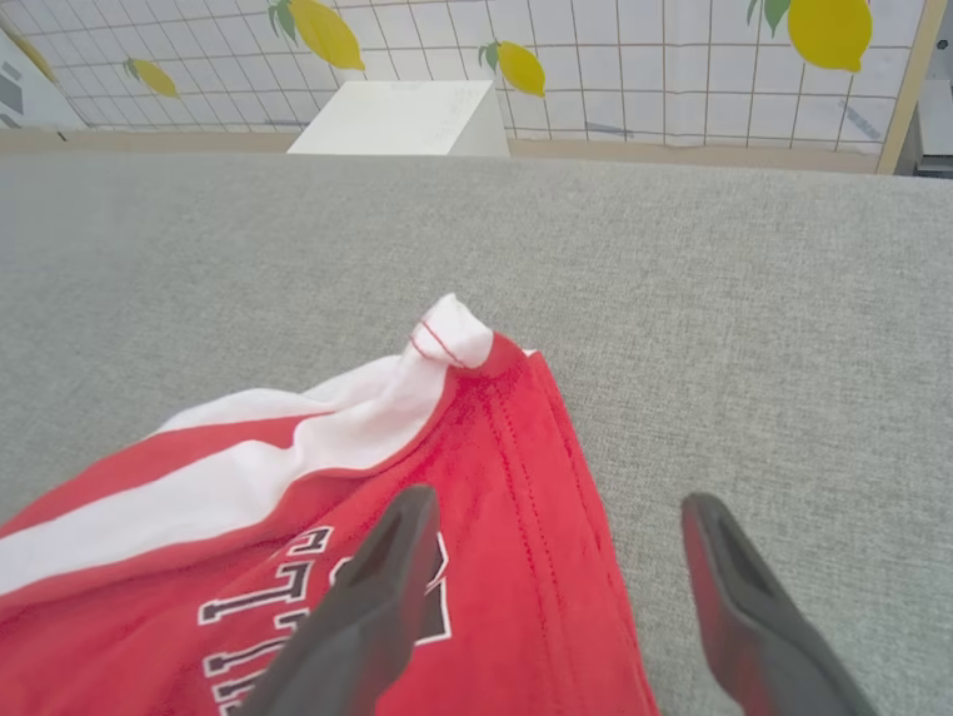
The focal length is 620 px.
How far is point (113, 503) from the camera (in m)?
0.171
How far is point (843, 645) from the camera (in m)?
0.149
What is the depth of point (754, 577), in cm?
9.0
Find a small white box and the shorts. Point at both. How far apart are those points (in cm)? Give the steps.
Small white box: at (398, 119), depth ≈ 74.9 cm
Shorts: at (148, 652), depth ≈ 14.1 cm
Difference in the image plane ≈ 45.2 cm
Depth difference = 74.9 - 14.1 = 60.8 cm
Distance = √(difference in the image plane² + depth difference²) = √(45.2² + 60.8²) = 75.8 cm
